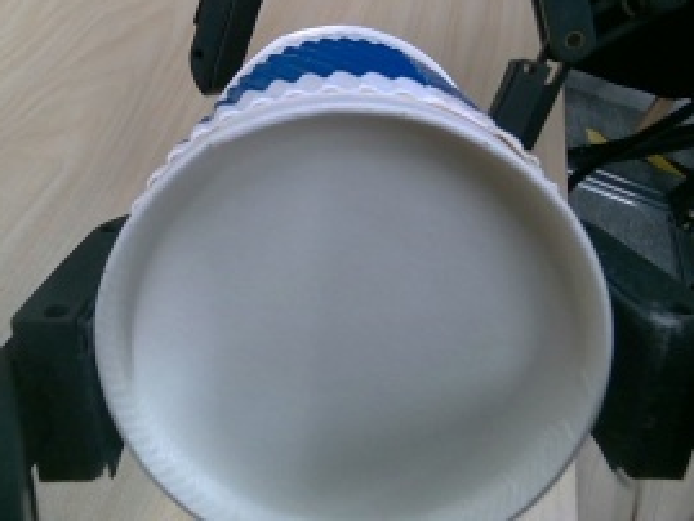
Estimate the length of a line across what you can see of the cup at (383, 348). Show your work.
Real span ~ 6.4 cm
Edges: (168, 161), (543, 488)
Span in pixels = sqrt((543 - 168)**2 + (488 - 161)**2) = 498 px
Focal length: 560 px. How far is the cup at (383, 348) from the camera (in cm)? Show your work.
Depth = focal length * real span / span in pixels = 560 * 6.4 / 498 = 7.2 cm
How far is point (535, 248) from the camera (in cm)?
7.0
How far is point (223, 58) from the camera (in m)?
0.166
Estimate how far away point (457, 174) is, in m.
0.067
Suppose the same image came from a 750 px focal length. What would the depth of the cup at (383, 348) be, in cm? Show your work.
Depth = focal length * real span / span in pixels = 750 * 6.4 / 498 = 9.6 cm
